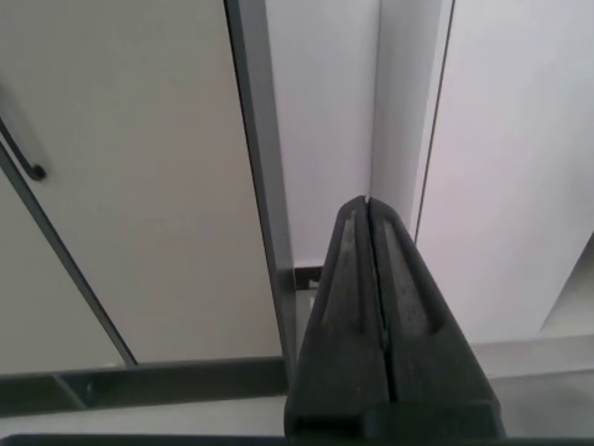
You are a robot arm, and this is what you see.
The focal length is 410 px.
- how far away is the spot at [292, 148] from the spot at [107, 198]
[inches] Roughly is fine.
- 13 inches
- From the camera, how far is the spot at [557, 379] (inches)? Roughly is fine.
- 27 inches
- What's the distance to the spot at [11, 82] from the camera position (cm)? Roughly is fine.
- 37 centimeters
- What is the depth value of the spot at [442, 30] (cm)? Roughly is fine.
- 34 centimeters
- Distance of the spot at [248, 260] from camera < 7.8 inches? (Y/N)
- N
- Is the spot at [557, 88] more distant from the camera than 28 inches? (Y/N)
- N
